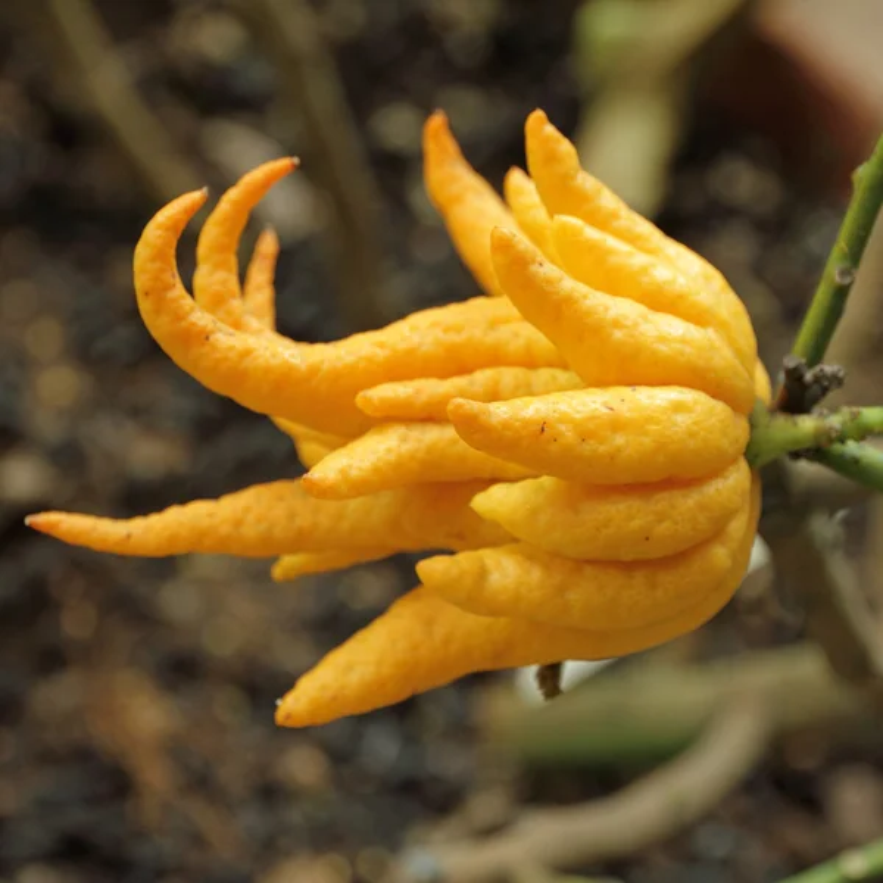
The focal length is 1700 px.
Query: The finger-like fruit segment located at (289, 521) is how far from the camera (centimetres)?
Result: 35.4cm
Query: Compute the norm of the vector from the finger-like fruit segment located at (289, 521) to the spot at pixel (264, 373). In centimetres, please.
Result: 3.2cm
Query: Can you measure the spot at pixel (468, 208) to the spot at pixel (629, 247) (centimetres)?
Result: 5.2cm
Query: Is the spot at pixel (658, 467) or is the spot at pixel (468, 208) the farther one from the camera?
Result: the spot at pixel (468, 208)
Query: Range to the spot at pixel (629, 247) (centimetres)?
Result: 35.4cm
